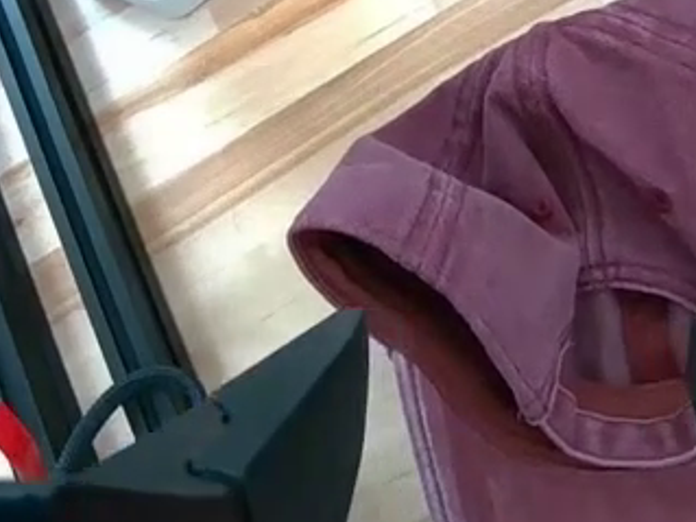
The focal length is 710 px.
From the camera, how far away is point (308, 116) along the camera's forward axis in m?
0.282

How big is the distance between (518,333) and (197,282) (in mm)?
154

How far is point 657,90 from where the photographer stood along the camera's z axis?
188mm

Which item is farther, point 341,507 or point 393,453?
point 393,453

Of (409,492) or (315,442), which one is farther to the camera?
(409,492)

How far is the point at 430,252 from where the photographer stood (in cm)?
17.6

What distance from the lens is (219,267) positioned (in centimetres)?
29.4

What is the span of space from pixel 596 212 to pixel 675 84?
0.051 meters

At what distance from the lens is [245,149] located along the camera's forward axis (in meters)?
0.293

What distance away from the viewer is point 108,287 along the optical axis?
0.964 ft

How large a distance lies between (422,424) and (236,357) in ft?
0.397

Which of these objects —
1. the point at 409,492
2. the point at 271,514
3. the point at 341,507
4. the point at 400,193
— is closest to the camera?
the point at 271,514

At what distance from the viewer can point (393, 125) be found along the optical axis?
24.4 centimetres

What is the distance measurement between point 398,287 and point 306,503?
0.110m

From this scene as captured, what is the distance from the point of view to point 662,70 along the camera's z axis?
0.186m

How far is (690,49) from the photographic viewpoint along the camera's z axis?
182 millimetres

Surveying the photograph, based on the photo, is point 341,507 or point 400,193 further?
point 400,193

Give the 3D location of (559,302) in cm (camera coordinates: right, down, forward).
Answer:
(6.2, 1.2, 20.2)

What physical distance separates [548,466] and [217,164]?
176 millimetres

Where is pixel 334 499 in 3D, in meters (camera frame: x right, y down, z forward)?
(-0.001, 0.030, 0.091)

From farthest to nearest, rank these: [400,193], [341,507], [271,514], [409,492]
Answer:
[409,492], [400,193], [341,507], [271,514]

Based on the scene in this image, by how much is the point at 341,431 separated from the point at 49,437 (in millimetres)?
239

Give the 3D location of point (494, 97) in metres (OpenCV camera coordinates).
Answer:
(0.046, -0.052, 0.217)
